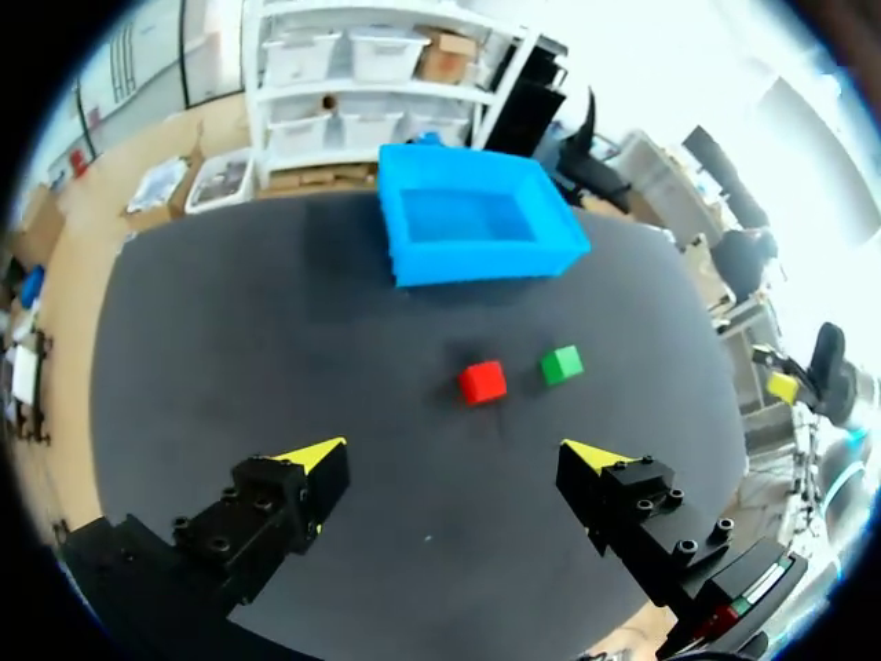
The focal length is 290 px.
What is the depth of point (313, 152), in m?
1.069
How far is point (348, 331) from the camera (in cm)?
26.1
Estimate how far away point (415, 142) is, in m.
1.134
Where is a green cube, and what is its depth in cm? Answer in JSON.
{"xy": [560, 364], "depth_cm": 28.3}
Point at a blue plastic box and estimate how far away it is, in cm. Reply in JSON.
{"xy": [470, 214], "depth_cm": 36.4}
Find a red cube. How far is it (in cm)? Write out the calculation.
Pixel: (482, 382)
Edges: (476, 364), (488, 399)
Size in pixels = sqrt((488 - 476)^2 + (399 - 364)^2) = 37 px
Actual size: about 3.3 cm
Distance from the camera = focal length * actual size / size in pixels = 290 * 3.3 / 37 = 25.9 cm
